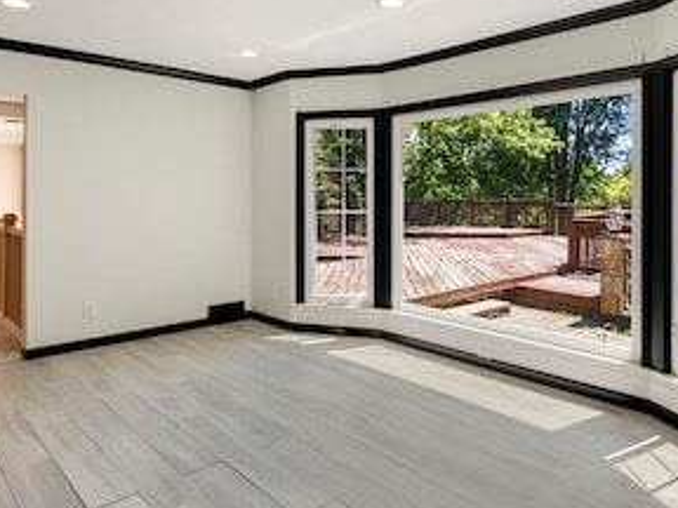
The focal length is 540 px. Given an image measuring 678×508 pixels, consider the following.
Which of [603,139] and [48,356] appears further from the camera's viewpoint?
[603,139]

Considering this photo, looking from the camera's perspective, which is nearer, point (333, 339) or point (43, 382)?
point (43, 382)

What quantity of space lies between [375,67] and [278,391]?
2.75 m

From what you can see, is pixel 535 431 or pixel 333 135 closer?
pixel 535 431

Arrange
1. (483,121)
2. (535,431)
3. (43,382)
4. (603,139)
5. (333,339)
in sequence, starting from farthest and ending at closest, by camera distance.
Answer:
(483,121), (603,139), (333,339), (43,382), (535,431)

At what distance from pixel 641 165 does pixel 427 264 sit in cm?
315

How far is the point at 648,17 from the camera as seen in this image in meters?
2.87

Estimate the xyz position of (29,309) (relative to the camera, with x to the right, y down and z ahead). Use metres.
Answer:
(-2.31, 0.38, 4.23)

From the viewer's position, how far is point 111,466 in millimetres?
2639

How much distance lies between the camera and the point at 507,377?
12.3 ft

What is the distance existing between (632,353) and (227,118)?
153 inches

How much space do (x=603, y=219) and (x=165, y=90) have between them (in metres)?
4.50

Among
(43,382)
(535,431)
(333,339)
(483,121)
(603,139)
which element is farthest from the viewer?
(483,121)

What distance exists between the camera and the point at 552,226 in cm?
732

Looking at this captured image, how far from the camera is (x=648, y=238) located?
9.91ft

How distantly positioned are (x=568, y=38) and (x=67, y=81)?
3700 millimetres

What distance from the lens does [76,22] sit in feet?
11.4

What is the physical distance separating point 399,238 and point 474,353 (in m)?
1.15

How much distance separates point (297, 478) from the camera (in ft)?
8.23

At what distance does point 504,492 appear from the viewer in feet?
7.70

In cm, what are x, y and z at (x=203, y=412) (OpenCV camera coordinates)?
(-76, 88, 322)

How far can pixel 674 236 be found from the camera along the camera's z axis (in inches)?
114

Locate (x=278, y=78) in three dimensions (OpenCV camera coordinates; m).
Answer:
(-0.54, -1.64, 4.82)
